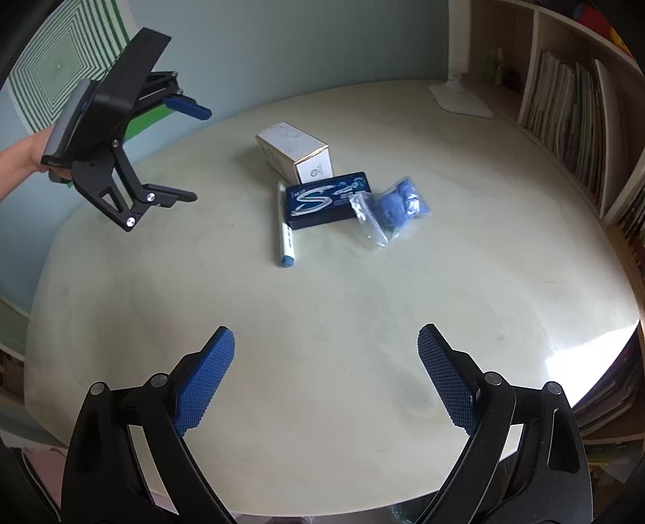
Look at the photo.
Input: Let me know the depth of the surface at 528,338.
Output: It's 15.9 cm away.
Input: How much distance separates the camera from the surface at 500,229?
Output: Roughly 21.9 cm.
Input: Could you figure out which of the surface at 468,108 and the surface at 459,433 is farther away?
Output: The surface at 468,108 is the farther one.
